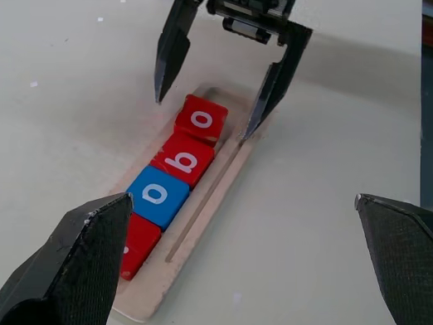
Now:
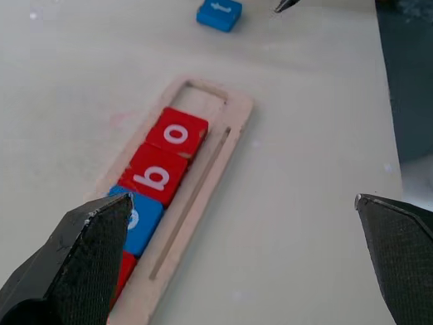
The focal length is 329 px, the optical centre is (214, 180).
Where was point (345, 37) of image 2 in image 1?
[383, 75]
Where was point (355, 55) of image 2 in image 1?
[389, 93]
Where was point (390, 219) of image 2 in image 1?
on the gripper
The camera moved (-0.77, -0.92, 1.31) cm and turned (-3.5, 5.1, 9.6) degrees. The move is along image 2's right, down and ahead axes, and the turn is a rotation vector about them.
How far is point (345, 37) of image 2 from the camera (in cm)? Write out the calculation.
In image 1: (383, 75)
Lens distortion: small
With the camera's turn undone = (383, 75) rotated by (3.5, -5.1, -9.6) degrees = (330, 33)
Shift in x = 330 - 345 = -15 px
Pixels from centre = 330 - 214 = 116 px
Depth = (focal length * move right - pixels from centre * move ahead) / shift = (329 * (-0.77) - 116 * 1.31) / (-15) = (-253.33 - 151.96) / (-15) = -405.29 / (-15) = 27.0 cm
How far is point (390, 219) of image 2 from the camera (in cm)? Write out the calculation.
In image 1: it moves with the camera, so can't triangulate
Depth by eye ≈ 8.5 cm
